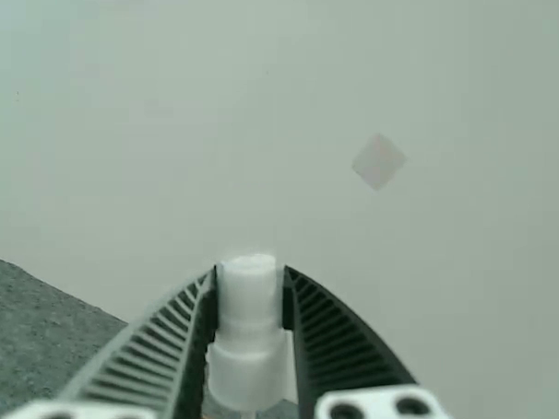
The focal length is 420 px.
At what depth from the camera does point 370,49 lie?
1.705ft

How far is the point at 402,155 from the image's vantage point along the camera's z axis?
1.822ft

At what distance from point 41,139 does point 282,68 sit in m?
0.31

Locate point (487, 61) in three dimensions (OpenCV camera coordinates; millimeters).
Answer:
(263, -188, 534)

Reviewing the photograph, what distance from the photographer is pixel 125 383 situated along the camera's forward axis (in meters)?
0.08

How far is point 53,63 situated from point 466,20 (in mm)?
499

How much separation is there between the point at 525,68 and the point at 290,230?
1.206 ft

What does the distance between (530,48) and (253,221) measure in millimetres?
420

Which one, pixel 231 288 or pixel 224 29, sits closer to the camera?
pixel 231 288

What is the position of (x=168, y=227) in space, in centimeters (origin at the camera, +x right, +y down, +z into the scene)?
(-15.2, 2.5, 56.9)

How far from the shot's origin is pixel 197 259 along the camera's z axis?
1.929 feet

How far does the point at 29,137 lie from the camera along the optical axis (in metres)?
0.51

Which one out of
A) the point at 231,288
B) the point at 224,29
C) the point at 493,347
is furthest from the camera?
the point at 493,347

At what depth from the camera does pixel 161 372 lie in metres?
0.08

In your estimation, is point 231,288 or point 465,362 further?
point 465,362

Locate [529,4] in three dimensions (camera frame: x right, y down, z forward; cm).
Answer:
(31.2, -25.7, 52.5)

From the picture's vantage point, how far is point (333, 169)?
1.813 ft

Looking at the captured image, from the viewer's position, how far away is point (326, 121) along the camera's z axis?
535mm

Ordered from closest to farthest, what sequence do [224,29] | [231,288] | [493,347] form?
[231,288], [224,29], [493,347]

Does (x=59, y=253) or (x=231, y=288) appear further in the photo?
(x=59, y=253)

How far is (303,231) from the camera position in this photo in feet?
1.91

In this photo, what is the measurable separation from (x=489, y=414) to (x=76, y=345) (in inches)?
26.54

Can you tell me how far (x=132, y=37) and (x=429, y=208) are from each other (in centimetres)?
44.0
